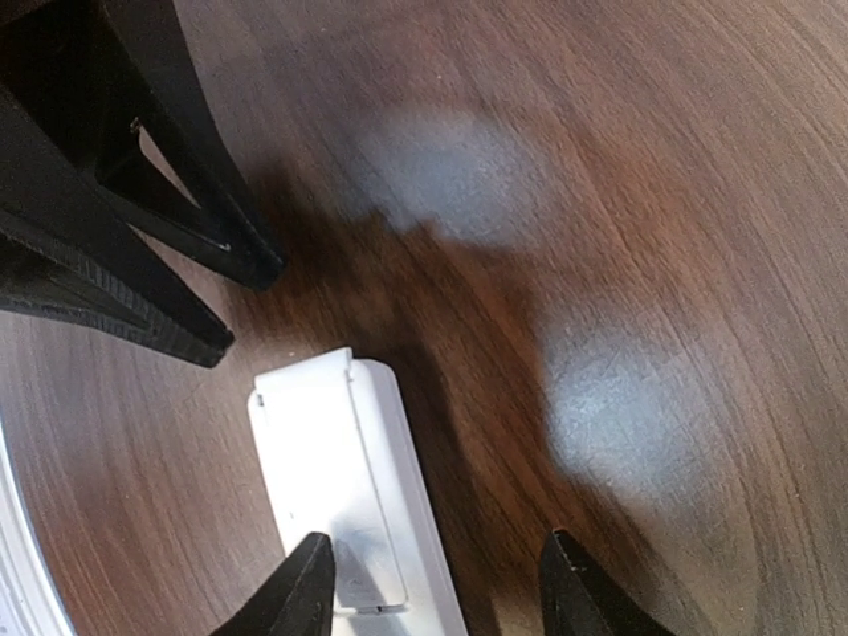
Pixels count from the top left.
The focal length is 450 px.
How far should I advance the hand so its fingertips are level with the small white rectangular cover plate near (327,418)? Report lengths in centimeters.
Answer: For the fingertips to be even with the small white rectangular cover plate near (327,418), the arm must advance 1.8 cm.
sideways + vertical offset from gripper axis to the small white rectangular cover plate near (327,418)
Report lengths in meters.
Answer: In the gripper's own frame, pointing the fingers straight at the small white rectangular cover plate near (327,418) calls for a shift of 0.025 m left and 0.026 m up.
